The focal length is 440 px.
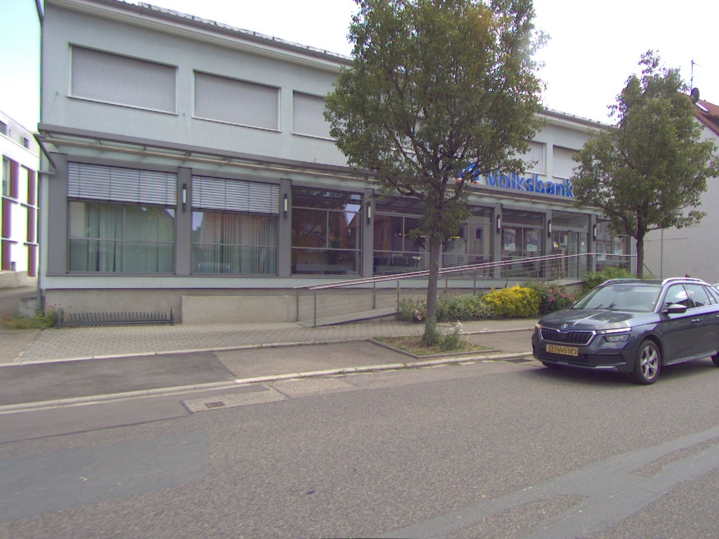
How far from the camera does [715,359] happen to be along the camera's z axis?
26.5 ft

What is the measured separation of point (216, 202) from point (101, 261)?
335cm

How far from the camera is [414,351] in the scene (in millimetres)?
8748

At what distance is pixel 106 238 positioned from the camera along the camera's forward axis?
12107mm

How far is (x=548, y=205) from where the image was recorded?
1920 cm

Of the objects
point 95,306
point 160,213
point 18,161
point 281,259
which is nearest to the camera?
point 95,306

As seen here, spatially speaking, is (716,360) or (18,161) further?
(18,161)

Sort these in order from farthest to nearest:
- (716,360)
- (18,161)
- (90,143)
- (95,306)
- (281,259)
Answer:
(18,161)
(281,259)
(95,306)
(90,143)
(716,360)

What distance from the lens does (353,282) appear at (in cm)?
1496

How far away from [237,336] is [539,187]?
14444 millimetres

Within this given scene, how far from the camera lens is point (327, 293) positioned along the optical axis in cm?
1400

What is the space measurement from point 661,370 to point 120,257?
40.5ft

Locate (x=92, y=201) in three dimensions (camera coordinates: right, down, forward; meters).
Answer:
(-7.17, -1.76, 12.02)

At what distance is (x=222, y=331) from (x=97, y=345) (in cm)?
259

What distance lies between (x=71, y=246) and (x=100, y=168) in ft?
7.05

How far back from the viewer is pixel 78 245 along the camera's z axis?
38.7ft

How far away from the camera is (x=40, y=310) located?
11198mm

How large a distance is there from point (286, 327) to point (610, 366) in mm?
7196

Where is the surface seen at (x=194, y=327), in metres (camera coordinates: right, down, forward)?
(-3.97, 1.35, 10.76)

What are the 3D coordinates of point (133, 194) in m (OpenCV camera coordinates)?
(-6.10, -1.93, 12.06)

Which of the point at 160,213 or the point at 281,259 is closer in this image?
the point at 160,213

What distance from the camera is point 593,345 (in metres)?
6.84
